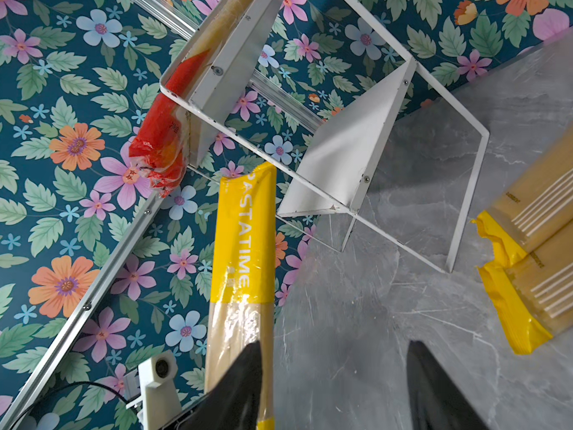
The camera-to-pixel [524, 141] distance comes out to 31 cm.
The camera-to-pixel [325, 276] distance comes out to 62 cm.
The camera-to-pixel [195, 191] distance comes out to 79 cm.
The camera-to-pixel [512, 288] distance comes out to 23 cm.
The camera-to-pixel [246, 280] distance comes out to 33 cm.
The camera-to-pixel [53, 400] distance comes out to 69 cm.
